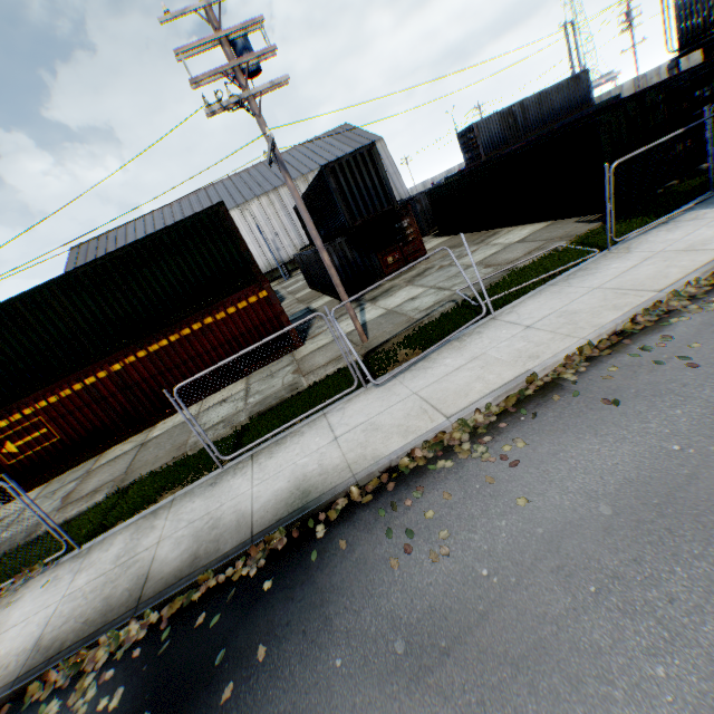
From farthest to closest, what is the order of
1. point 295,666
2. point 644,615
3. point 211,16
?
1. point 211,16
2. point 295,666
3. point 644,615

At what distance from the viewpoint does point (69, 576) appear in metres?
6.97

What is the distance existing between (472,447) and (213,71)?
10442 millimetres

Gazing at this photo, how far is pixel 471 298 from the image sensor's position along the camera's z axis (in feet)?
37.2

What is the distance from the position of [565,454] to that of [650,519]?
1.20 m

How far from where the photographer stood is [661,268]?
7543 mm

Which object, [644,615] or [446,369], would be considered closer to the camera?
[644,615]

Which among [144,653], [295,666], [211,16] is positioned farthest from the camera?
[211,16]

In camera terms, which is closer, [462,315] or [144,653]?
[144,653]

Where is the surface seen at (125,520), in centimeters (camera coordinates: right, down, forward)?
(-539, 380, 830)

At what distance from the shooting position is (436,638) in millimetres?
3502

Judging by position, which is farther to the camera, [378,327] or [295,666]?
[378,327]

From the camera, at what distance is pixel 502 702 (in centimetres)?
290

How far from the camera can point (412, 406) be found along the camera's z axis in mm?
7004

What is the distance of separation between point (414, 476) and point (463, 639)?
2.33 meters

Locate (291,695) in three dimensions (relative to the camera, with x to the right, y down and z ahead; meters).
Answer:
(-0.66, 3.43, 3.62)

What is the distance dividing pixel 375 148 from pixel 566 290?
36.9ft

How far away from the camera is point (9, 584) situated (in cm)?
744

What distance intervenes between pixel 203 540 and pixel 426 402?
183 inches

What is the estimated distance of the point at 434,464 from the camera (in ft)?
18.5

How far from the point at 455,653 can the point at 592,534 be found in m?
1.83

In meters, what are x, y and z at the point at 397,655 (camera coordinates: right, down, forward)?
(0.40, 2.94, 3.52)

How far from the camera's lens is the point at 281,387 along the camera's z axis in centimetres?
1127
